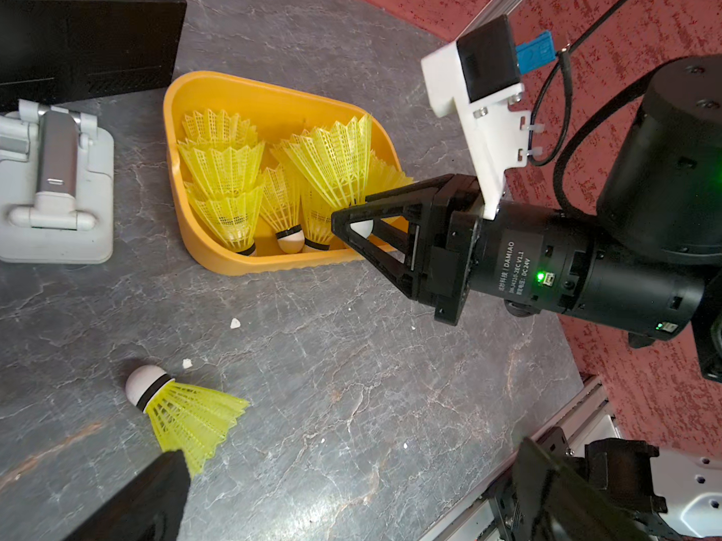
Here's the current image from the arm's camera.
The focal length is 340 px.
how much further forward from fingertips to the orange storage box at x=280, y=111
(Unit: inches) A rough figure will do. Approximately 13 inches
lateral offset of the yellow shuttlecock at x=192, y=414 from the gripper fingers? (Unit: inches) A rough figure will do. Left 4 inches
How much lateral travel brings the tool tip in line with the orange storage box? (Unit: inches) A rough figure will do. Left 3 inches
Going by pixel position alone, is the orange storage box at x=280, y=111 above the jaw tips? Yes
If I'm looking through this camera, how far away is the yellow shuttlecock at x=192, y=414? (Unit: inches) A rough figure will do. Approximately 9 inches
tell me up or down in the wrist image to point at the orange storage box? Up
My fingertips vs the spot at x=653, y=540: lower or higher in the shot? Higher
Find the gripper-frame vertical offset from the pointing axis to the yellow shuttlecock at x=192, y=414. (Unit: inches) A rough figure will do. Down 4 inches
